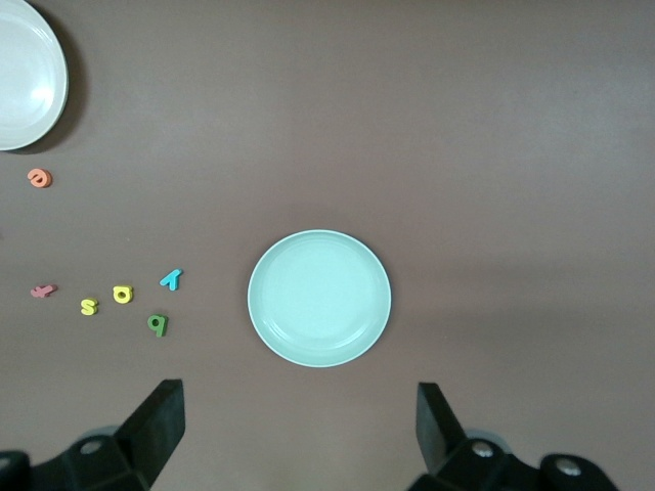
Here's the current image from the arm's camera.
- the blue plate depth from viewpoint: 56.5 centimetres
